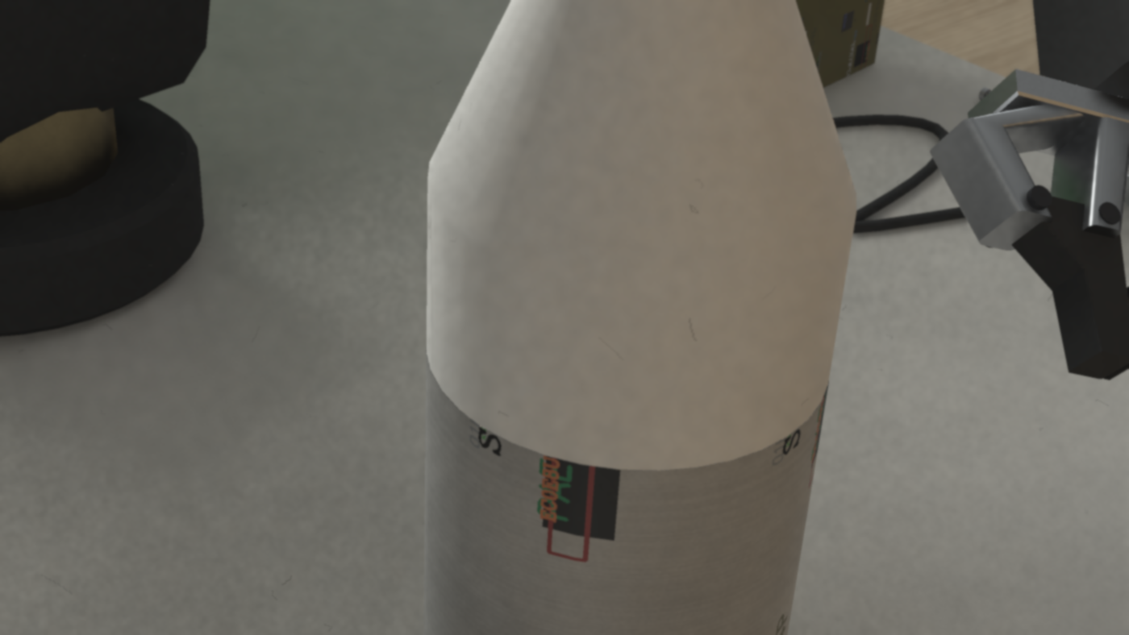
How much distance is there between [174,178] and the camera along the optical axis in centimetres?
60.4

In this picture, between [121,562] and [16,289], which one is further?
[16,289]

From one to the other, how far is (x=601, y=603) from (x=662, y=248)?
73 millimetres

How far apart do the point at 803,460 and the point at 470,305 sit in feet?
0.228

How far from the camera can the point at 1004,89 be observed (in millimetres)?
320

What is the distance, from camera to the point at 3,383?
552mm

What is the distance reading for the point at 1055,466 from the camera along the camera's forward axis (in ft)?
1.779

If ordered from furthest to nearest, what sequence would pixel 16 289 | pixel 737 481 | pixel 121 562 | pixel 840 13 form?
pixel 840 13
pixel 16 289
pixel 121 562
pixel 737 481

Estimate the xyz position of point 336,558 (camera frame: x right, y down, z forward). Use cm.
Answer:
(-6.6, 7.0, 48.6)

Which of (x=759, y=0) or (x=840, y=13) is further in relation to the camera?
(x=840, y=13)

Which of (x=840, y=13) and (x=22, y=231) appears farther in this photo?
(x=840, y=13)

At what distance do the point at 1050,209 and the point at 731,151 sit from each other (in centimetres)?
8.0

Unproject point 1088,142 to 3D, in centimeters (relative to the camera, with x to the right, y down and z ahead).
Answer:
(10.1, -3.4, 32.2)

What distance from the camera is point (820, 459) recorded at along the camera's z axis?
539mm

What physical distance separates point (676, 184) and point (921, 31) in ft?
8.062

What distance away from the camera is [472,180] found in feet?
0.905

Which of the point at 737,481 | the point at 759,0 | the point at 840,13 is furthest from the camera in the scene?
the point at 840,13

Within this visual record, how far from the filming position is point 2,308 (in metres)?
0.565

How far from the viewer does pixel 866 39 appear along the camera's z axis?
2.613 feet

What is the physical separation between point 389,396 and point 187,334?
0.080 metres

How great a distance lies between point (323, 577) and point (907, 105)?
1.350 ft

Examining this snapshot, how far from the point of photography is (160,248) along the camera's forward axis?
59.6 cm

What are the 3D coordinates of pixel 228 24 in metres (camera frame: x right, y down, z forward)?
(-0.164, -0.143, 0.814)
